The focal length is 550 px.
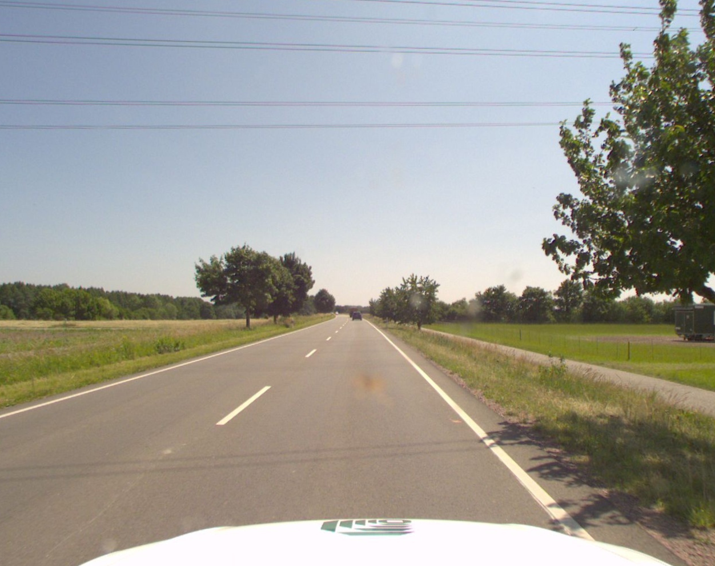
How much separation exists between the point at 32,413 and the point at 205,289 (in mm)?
36971

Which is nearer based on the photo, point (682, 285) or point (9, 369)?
point (682, 285)

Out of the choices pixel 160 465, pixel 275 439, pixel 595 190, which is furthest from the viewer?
pixel 595 190

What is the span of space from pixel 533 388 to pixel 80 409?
8228 millimetres

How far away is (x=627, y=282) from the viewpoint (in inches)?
306

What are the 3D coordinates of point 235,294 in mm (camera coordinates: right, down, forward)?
(-9554, 927, 43361)

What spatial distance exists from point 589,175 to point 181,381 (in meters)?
9.44

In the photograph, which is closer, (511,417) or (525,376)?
(511,417)

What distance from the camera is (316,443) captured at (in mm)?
6440

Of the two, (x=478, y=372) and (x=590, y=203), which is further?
(x=478, y=372)

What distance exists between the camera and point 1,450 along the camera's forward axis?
6247mm

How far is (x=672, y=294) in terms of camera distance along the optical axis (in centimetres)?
722

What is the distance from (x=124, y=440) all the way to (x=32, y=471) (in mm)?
1387

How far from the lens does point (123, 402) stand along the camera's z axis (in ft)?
31.9

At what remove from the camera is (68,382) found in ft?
41.4

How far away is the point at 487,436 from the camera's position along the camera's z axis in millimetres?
6630

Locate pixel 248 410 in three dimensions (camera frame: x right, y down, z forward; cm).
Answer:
(-176, 203, 879)

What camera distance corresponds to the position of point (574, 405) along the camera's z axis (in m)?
8.87

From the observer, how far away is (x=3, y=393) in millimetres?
10830

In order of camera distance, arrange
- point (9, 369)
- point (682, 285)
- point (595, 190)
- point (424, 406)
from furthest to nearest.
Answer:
point (9, 369) → point (424, 406) → point (595, 190) → point (682, 285)

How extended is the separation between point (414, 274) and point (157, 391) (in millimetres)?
44581

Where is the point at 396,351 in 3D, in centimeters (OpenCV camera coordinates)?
(147, 265, 2129)

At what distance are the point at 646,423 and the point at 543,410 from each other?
1.52 m
